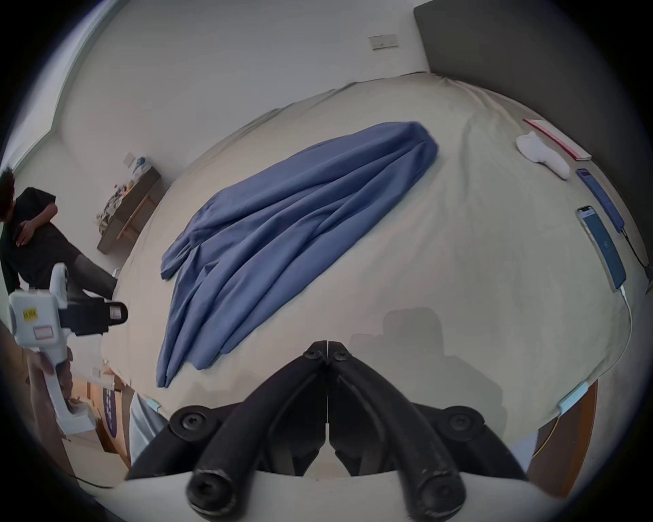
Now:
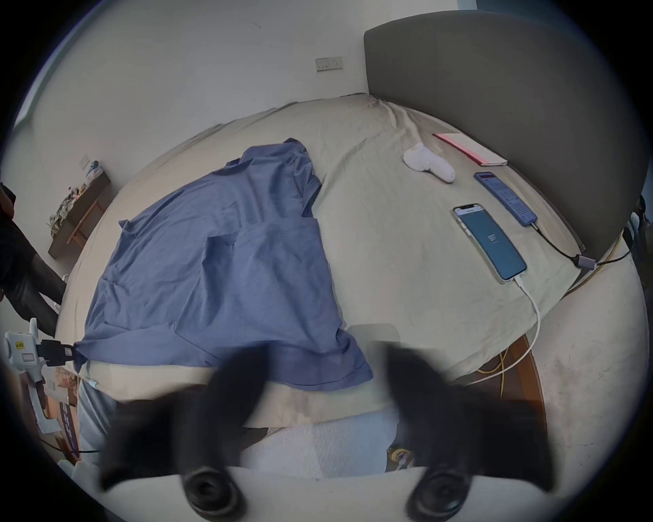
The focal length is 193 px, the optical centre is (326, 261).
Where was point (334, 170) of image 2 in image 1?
[459, 153]
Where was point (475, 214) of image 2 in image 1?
[592, 217]
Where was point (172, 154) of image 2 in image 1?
[228, 143]
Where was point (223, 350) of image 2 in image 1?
hidden
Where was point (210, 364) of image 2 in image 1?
hidden
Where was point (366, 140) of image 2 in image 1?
[469, 122]
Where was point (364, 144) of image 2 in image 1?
[470, 126]
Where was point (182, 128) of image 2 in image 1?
[234, 117]
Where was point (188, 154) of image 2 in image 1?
[249, 140]
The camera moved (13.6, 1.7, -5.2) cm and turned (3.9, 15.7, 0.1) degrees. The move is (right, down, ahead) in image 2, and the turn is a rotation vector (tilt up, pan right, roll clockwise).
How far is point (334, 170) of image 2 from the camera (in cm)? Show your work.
In image 1: (459, 153)
Lens distortion: too large to triangulate
Depth ~ 36.7 cm
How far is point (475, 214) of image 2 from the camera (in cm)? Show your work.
In image 1: (592, 217)
Lens distortion: too large to triangulate
Depth ~ 25.2 cm
